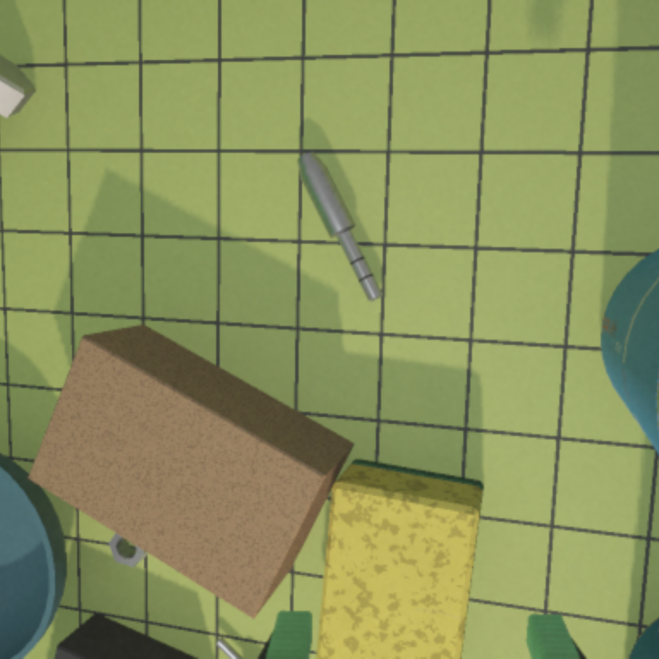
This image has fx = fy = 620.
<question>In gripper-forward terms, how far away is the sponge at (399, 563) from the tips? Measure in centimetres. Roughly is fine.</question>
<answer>7 cm.</answer>
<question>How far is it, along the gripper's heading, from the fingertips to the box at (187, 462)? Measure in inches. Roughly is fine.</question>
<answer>3 in.</answer>
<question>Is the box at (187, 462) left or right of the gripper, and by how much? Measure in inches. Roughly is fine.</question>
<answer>Left by 3 in.</answer>
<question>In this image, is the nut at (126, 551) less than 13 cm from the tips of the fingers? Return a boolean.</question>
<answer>False</answer>
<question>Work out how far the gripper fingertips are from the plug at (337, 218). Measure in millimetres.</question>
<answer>148 mm.</answer>
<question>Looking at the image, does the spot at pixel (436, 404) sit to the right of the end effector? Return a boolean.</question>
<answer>True</answer>
